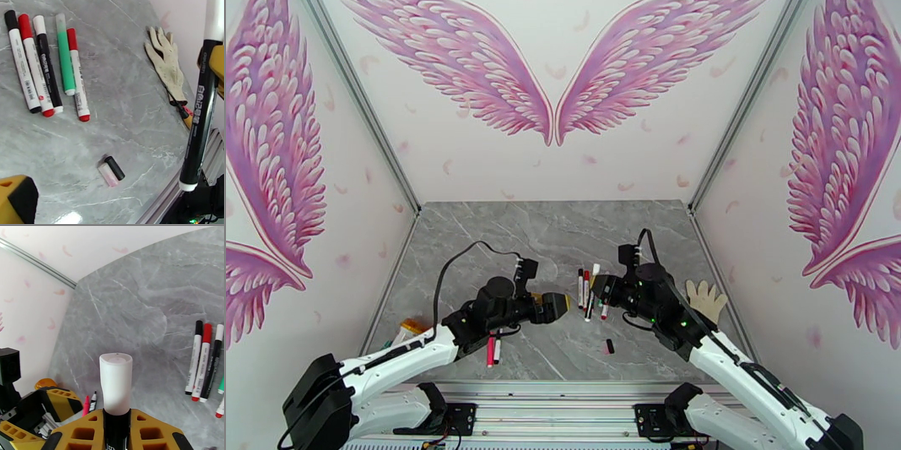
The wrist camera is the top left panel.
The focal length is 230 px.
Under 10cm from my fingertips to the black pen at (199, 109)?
Yes
